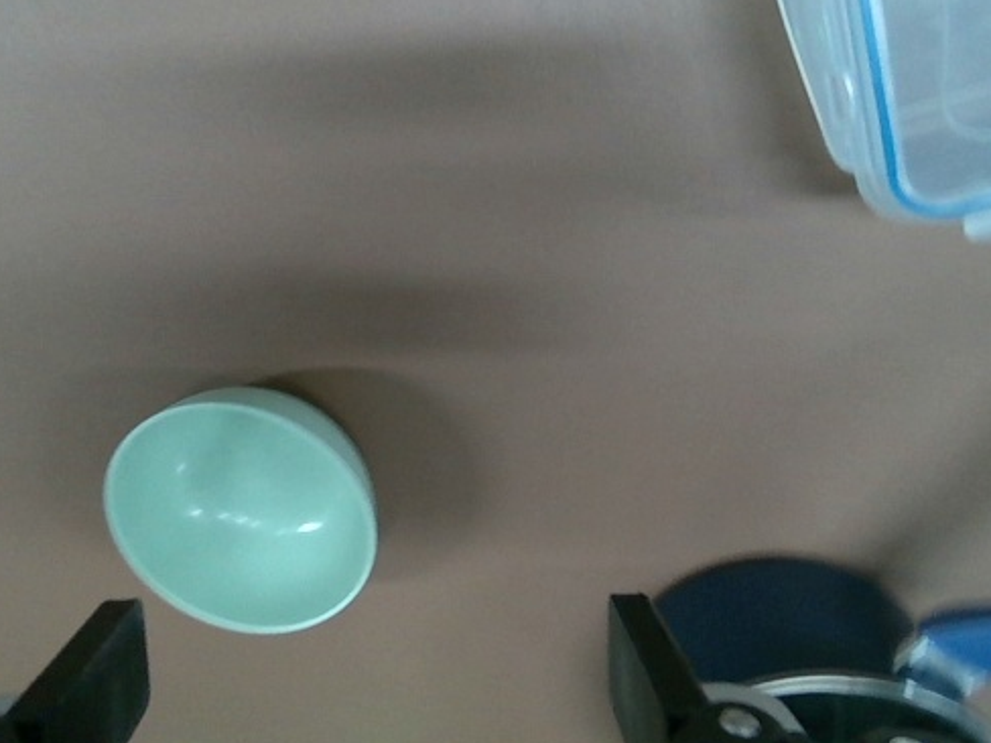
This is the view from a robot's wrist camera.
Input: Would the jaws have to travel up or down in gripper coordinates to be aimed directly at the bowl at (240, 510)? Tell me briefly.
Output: It's down in the gripper's frame.
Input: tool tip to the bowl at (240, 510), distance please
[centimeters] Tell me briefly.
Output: The fingertips are 29.1 centimeters from the bowl at (240, 510).
